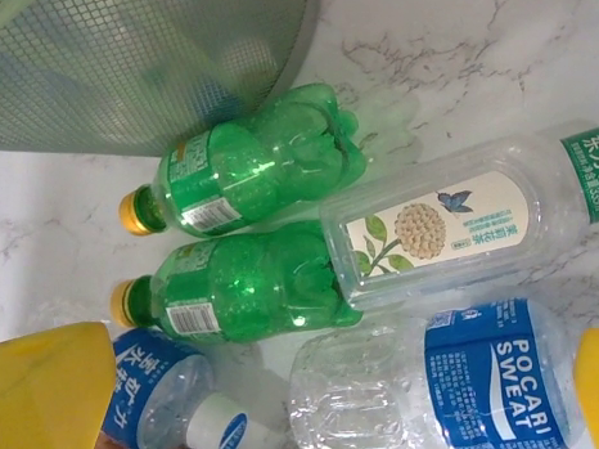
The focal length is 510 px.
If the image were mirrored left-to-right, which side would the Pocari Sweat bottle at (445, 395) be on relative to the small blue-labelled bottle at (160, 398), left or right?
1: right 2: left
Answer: 2
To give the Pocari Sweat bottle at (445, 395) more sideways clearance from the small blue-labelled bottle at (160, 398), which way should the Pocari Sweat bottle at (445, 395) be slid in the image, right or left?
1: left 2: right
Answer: 2
